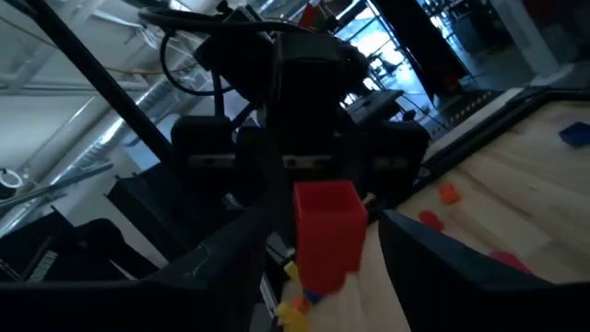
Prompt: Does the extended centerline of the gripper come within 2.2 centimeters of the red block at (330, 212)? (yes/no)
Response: Yes

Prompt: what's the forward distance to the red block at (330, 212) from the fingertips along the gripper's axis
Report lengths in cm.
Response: About 2.2 centimeters

